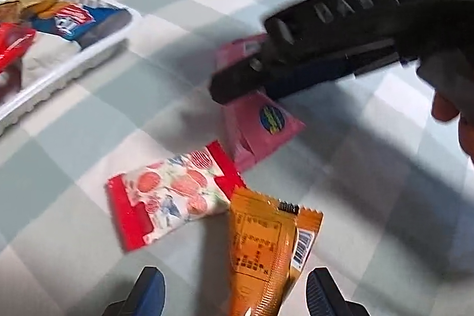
- Seen from the wrist camera, is moving the white tray seen at 6,114 toward the fruit-print packet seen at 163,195 a move to the right or to the left?
A) right
B) left
- A
- The fruit-print packet remains still. In the picture, must the white tray seen at 6,114 travel down or up to get to it?
A) down
B) up
- A
- Is the fruit-print packet narrow enough for the fingers, given they open to 0.017m?
A) No
B) Yes
- A
